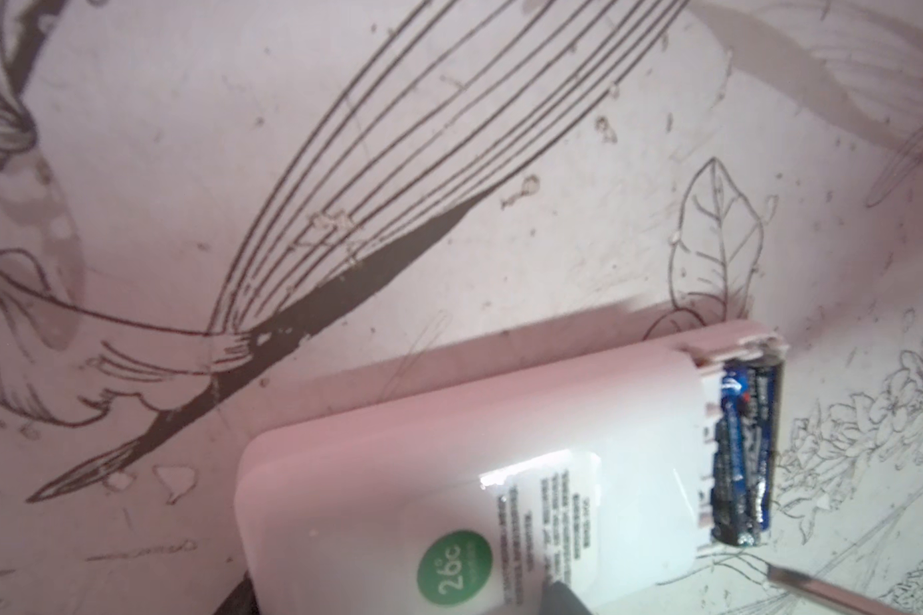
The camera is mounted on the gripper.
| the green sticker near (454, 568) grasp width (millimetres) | 15 |
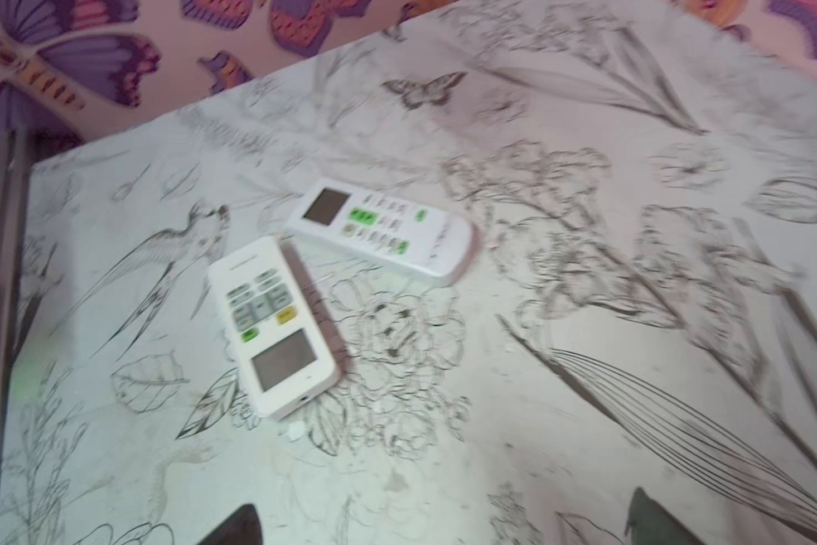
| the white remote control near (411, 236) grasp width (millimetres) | 54 |
